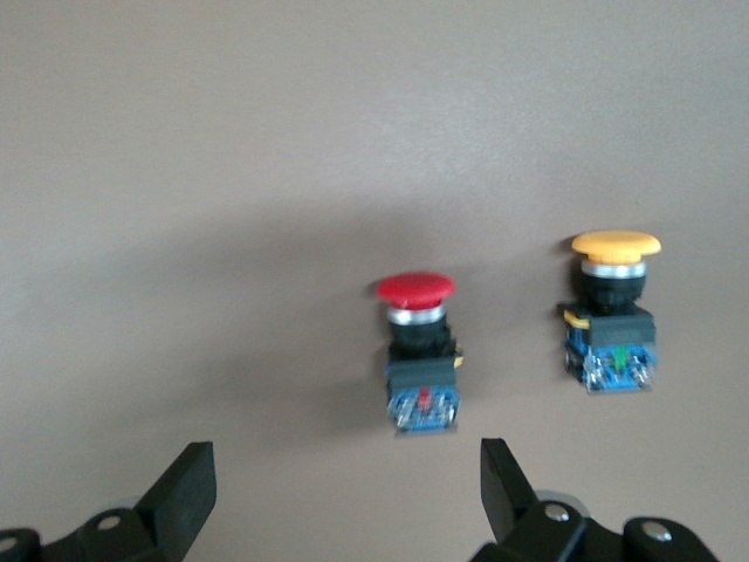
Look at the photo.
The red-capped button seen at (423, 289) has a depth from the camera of 217mm.
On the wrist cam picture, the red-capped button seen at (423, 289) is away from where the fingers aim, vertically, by 50mm up.
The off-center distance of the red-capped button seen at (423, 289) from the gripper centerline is 33mm right.
